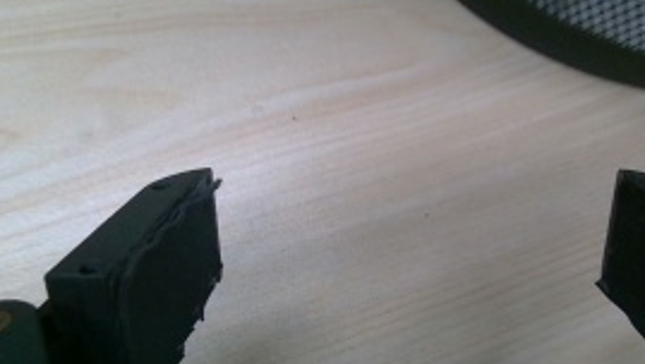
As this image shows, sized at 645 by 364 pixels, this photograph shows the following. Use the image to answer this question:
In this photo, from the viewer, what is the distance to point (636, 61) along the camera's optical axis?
15.4 centimetres

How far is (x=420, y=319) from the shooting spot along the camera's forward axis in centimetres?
12.5

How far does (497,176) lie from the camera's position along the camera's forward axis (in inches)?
5.73

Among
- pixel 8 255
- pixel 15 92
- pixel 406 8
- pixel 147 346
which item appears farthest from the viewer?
pixel 406 8

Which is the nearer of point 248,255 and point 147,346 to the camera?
point 147,346

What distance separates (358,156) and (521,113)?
0.05 m

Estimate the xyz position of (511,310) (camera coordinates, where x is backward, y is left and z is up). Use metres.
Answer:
(-0.127, -0.048, -0.032)

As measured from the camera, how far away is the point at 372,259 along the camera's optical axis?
5.19 inches

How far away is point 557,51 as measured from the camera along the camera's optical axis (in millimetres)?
163

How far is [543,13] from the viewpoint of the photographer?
15.7 centimetres

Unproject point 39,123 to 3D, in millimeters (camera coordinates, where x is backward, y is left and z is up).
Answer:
(-147, 75, 16)

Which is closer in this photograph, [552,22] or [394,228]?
[394,228]

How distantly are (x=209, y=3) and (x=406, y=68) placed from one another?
2.65 inches

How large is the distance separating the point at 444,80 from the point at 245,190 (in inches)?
2.82

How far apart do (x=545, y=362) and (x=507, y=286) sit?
2.0 centimetres

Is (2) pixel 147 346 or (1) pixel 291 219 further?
(1) pixel 291 219

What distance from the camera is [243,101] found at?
15.4 cm

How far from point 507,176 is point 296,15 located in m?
0.09

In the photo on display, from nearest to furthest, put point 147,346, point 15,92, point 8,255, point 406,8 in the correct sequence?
point 147,346
point 8,255
point 15,92
point 406,8

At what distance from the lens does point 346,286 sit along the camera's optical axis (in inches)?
5.06

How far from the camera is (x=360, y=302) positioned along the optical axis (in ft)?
0.41

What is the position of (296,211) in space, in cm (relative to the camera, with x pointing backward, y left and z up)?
(-13.7, 0.6, -0.8)
